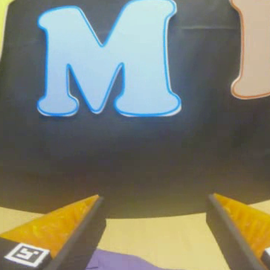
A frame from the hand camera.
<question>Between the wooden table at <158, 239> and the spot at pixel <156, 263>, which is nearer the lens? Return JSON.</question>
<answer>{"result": "spot at pixel <156, 263>"}</answer>
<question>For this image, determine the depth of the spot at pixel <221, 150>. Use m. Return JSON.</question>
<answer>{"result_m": 0.621}</answer>
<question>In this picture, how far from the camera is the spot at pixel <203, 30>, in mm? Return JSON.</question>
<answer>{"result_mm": 521}</answer>
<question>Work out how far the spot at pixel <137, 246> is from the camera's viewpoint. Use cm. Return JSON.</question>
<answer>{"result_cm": 52.9}</answer>
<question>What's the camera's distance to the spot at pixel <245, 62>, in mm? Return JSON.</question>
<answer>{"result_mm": 539}</answer>
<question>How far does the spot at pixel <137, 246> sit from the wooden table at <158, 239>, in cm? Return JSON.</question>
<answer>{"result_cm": 5.6}</answer>
